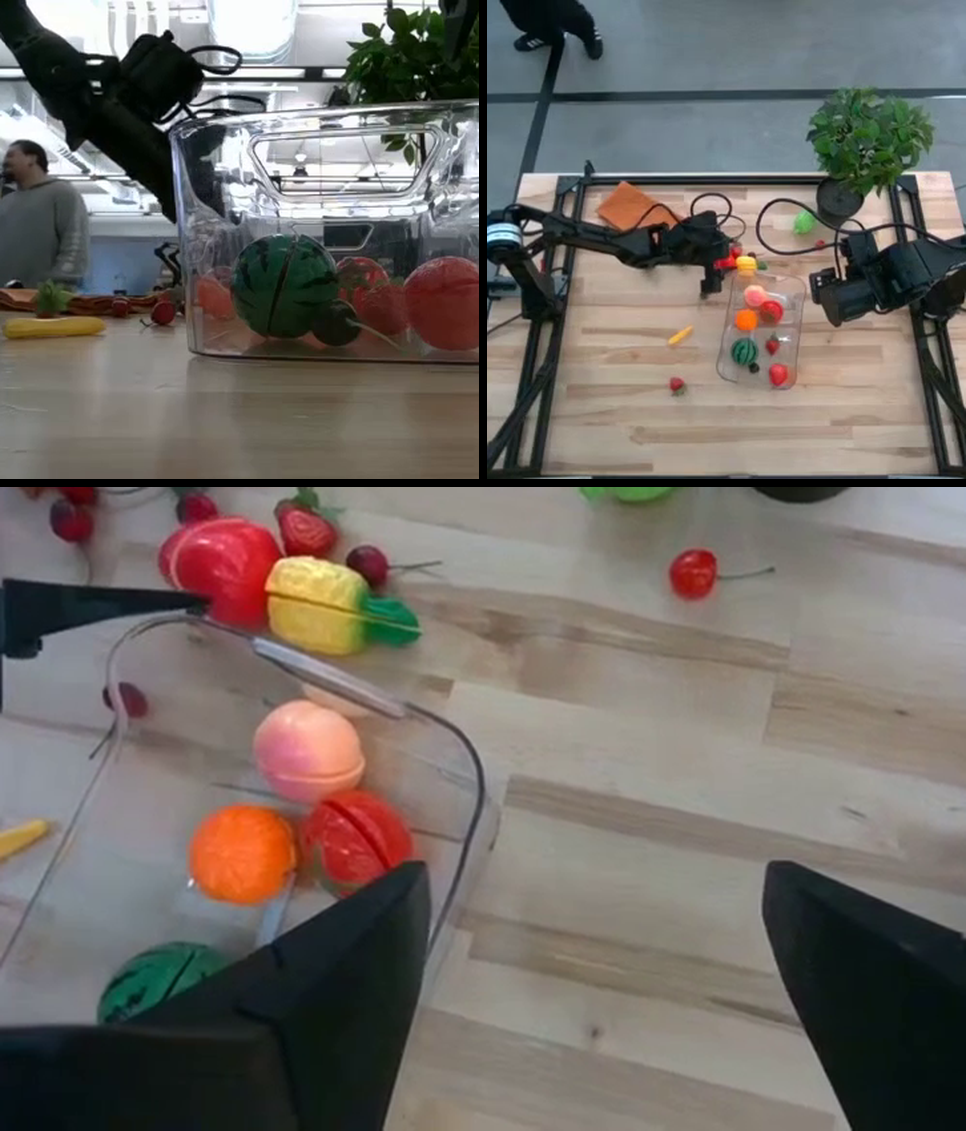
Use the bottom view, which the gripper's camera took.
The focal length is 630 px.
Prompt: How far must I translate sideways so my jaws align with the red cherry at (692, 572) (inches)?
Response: right by 2.5

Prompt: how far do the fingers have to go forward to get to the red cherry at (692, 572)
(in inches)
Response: 10.0

